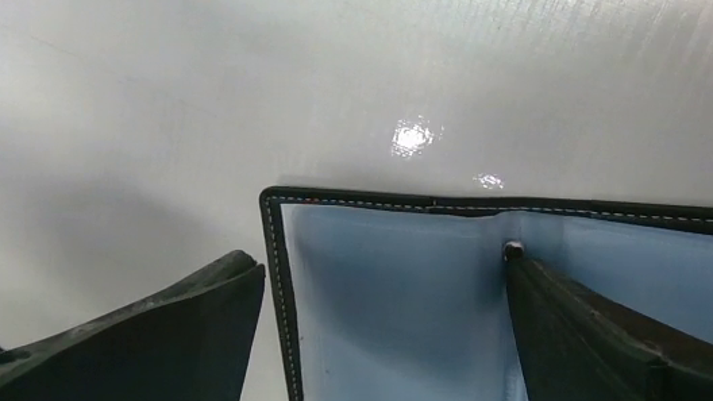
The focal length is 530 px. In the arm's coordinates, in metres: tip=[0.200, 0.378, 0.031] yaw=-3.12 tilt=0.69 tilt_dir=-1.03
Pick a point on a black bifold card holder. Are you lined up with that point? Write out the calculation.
Black bifold card holder: pixel (458, 332)
Spot straight below the gripper: (394, 258)
Offset right in the image ≈ 0.021 m
Offset up in the image ≈ -0.020 m
Image right, in the arm's axes = (cos(yaw), sin(yaw)) = (cos(-3.12), sin(-3.12)) = (-1.000, -0.022)
Image up, in the arm's axes = (-sin(yaw), cos(yaw)) = (0.022, -1.000)
Move = offset right × image right + offset up × image up = 0.021 × (-1.000, -0.022) + (-0.020) × (0.022, -1.000) = (-0.021, 0.020) m
Target = tip + move = (0.200, 0.378) + (-0.021, 0.020) = (0.179, 0.398) m
Distance to move = √((-0.021)² + 0.020²) = 0.029 m
Lined up (within 0.02 m)? 0.029 ≥ 0.02, so no
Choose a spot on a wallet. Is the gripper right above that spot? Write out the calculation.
Wallet: pixel (407, 384)
Spot straight below the gripper: (394, 258)
Offset right in the image ≈ 0.004 m
Offset up in the image ≈ -0.042 m
Image right, in the arm's axes = (cos(yaw), sin(yaw)) = (cos(-3.12), sin(-3.12)) = (-1.000, -0.022)
Image up, in the arm's axes = (-sin(yaw), cos(yaw)) = (0.022, -1.000)
Move = offset right × image right + offset up × image up = 0.004 × (-1.000, -0.022) + (-0.042) × (0.022, -1.000) = (-0.005, 0.042) m
Target = tip + move = (0.200, 0.378) + (-0.005, 0.042) = (0.195, 0.420) m
Distance to move = √((-0.005)² + 0.042²) = 0.042 m
Lined up (within 0.02 m)? 0.042 ≥ 0.02, so no
